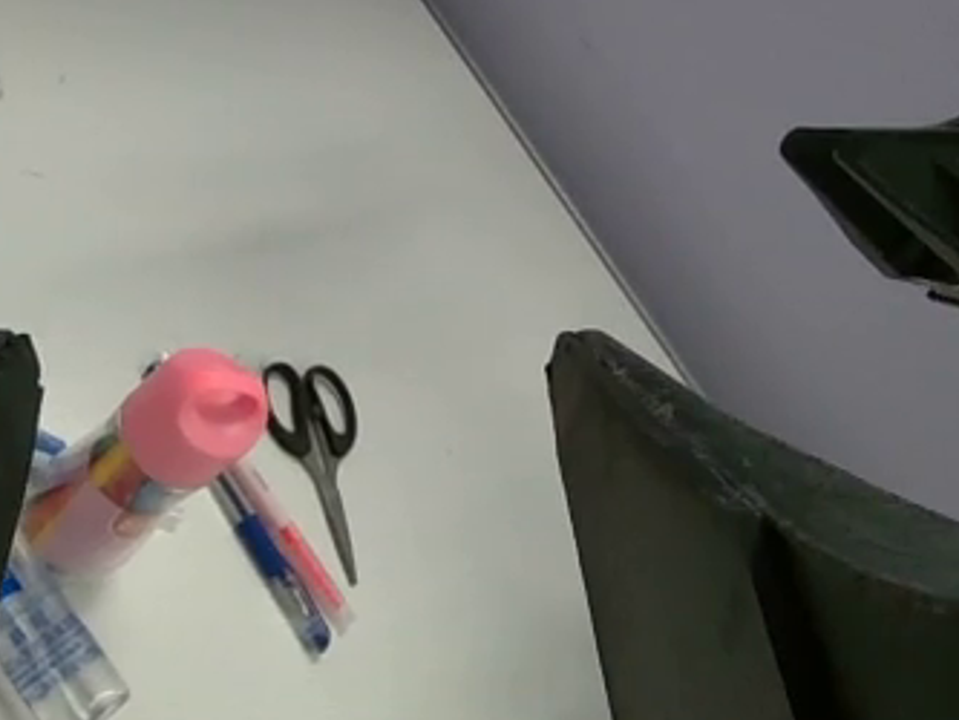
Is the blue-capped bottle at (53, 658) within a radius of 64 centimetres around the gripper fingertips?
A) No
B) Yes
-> B) Yes
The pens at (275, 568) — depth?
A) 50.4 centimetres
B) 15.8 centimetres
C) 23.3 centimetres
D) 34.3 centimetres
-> A) 50.4 centimetres
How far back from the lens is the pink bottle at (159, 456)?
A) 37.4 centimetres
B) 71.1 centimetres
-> A) 37.4 centimetres
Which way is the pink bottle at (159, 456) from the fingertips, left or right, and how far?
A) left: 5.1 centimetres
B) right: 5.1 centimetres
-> A) left: 5.1 centimetres
